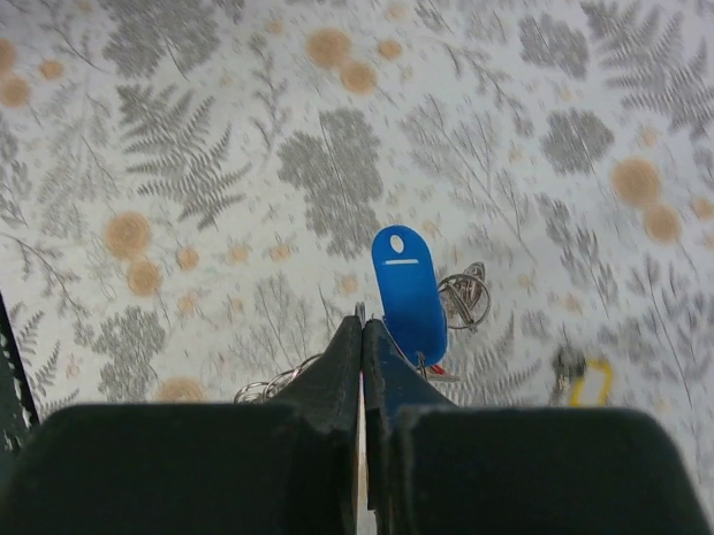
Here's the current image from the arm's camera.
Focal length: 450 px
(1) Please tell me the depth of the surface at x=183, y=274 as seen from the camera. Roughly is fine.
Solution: 37 centimetres
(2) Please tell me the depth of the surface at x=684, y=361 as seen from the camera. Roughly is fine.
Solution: 34 centimetres
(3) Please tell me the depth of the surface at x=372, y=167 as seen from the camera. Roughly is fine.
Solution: 38 centimetres
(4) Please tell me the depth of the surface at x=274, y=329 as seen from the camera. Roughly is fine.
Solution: 36 centimetres
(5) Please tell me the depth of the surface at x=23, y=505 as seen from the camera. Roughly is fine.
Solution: 3 centimetres
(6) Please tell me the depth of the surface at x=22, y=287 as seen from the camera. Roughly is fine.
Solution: 38 centimetres
